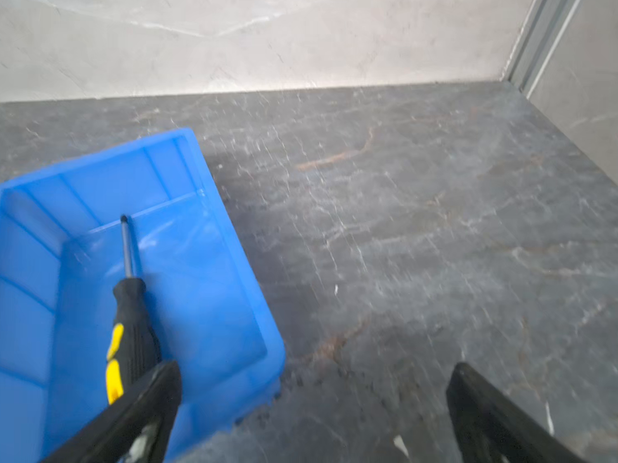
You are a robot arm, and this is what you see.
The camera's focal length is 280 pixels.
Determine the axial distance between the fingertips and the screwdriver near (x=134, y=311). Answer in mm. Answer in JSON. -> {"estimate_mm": 64}
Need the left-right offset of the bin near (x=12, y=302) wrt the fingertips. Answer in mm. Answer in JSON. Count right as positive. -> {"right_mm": -169}
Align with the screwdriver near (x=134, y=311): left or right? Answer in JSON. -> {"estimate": "left"}
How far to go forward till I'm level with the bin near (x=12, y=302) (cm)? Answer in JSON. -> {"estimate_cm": 6}
